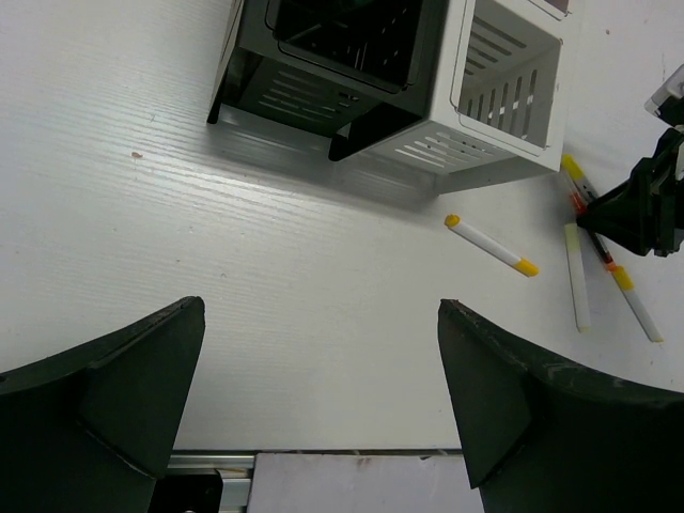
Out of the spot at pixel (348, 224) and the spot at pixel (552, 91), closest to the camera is the spot at pixel (552, 91).
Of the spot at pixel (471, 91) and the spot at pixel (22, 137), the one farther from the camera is the spot at pixel (471, 91).
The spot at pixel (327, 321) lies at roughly 35.3 centimetres from the camera.
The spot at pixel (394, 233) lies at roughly 37.6 centimetres from the camera.
